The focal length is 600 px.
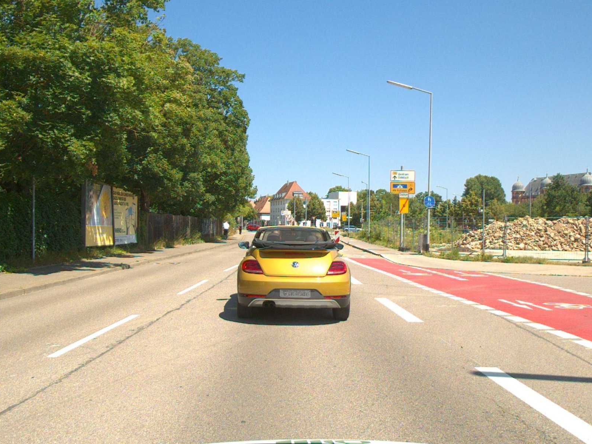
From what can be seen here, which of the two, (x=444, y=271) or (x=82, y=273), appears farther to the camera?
(x=444, y=271)

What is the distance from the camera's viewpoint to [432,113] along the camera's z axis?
3186 centimetres

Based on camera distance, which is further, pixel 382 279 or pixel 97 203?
pixel 97 203

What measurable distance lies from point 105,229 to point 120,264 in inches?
177

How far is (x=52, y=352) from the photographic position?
7.18 metres

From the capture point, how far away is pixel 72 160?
598 inches

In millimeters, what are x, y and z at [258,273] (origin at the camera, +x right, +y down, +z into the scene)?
(-541, 720, 8698)

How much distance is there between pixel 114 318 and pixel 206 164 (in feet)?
89.8

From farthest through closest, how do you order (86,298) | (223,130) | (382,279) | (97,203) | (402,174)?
1. (223,130)
2. (402,174)
3. (97,203)
4. (382,279)
5. (86,298)

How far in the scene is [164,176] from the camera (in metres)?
26.4

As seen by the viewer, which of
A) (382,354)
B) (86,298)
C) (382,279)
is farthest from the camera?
(382,279)

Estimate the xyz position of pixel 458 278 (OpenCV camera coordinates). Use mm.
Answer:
(4952, 1651, 18231)

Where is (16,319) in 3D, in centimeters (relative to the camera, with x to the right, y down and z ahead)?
(-469, 156, 999)

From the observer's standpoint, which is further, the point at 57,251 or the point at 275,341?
the point at 57,251

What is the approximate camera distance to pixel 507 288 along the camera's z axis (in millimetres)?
15306

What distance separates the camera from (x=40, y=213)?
19.7 meters

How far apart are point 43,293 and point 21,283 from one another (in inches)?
60.6

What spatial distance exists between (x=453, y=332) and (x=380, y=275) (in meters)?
10.2

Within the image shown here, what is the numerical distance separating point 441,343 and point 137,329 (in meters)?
4.35

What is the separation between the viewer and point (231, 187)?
47.0 meters

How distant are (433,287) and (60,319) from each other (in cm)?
946

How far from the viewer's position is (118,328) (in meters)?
8.86

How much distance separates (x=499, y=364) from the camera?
681 centimetres
